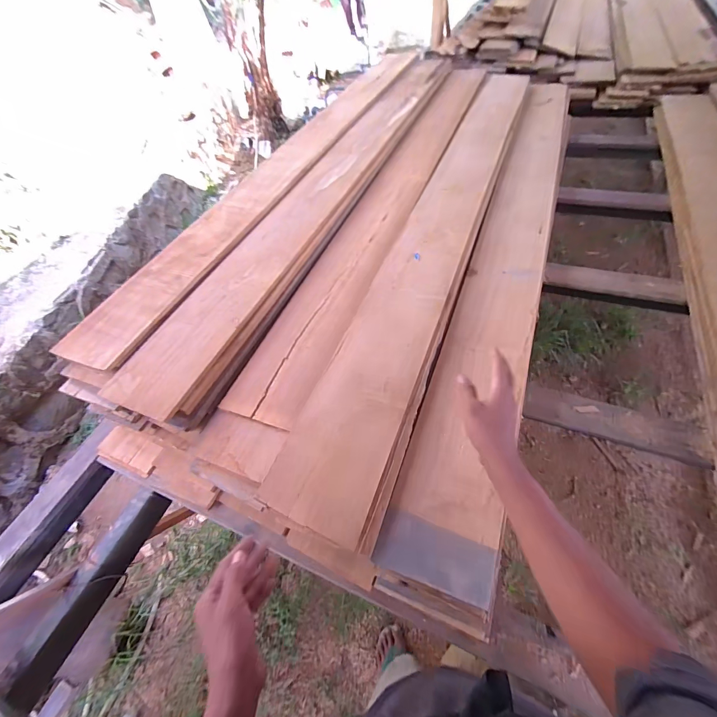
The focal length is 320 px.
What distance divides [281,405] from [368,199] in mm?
798

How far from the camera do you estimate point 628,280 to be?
1012mm

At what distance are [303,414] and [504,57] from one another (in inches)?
103.48

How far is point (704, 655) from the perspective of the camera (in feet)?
3.496

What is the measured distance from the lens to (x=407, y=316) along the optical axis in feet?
2.560

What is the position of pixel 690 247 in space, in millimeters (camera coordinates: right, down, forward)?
(1042, -348, 1014)

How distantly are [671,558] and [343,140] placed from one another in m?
2.045

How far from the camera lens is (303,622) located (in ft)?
4.043

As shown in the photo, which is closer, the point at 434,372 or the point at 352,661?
the point at 434,372

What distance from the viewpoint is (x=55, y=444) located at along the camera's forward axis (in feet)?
5.976

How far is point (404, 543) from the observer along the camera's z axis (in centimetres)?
55.2

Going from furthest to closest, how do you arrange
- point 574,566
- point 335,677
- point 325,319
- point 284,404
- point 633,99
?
point 633,99
point 335,677
point 325,319
point 284,404
point 574,566

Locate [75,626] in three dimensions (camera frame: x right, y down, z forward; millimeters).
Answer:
(-704, 666, 805)

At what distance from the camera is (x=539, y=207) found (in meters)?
1.073

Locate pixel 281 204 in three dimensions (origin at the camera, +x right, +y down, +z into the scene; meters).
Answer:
(-0.251, -0.497, 1.047)

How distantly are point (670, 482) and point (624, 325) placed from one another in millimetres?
864

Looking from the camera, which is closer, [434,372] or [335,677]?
[434,372]

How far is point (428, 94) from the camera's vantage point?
1.574 metres

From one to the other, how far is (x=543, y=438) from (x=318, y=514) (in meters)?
1.402

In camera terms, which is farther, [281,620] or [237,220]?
[281,620]

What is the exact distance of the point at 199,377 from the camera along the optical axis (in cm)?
68.7

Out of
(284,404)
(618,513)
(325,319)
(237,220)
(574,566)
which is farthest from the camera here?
(618,513)

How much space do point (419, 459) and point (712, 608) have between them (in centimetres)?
138.8
